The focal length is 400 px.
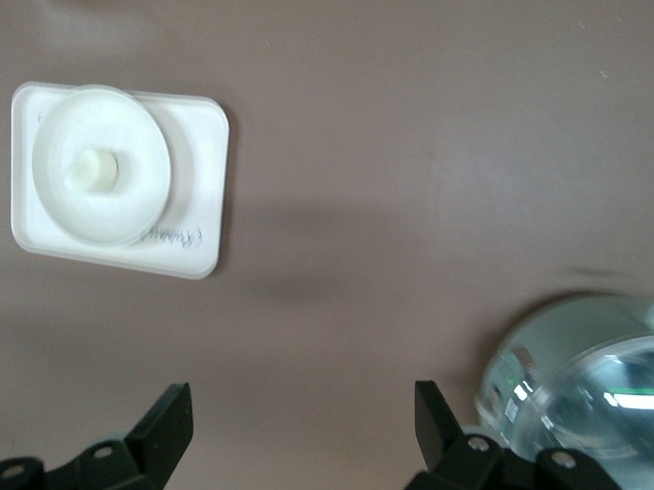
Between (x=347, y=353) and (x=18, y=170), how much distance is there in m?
0.51

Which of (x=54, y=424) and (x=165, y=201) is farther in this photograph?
(x=54, y=424)

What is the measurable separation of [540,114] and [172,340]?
526mm

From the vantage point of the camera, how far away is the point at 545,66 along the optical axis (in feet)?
1.36

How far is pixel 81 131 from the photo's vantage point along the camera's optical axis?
1.678ft

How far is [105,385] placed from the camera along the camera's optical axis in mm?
558

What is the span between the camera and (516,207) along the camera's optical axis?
436 millimetres

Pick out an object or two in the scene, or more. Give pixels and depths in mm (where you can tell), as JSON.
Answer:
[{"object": "tray", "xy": [193, 255], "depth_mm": 507}, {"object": "plate", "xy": [60, 193], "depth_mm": 528}, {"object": "glass lid", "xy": [572, 388]}, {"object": "bun", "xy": [99, 168], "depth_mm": 475}]

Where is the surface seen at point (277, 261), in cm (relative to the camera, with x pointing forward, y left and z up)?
(49.3, 6.5, -1.9)

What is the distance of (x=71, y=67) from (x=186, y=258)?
292mm

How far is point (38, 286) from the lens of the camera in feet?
1.83

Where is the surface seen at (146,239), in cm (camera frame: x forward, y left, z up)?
(51.7, 24.0, 1.0)

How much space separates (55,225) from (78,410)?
272 mm

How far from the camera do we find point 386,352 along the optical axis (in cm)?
48.2

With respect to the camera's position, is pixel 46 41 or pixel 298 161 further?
pixel 46 41

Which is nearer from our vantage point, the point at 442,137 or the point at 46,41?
the point at 442,137

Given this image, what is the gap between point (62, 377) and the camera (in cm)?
56.9

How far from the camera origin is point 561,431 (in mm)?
352
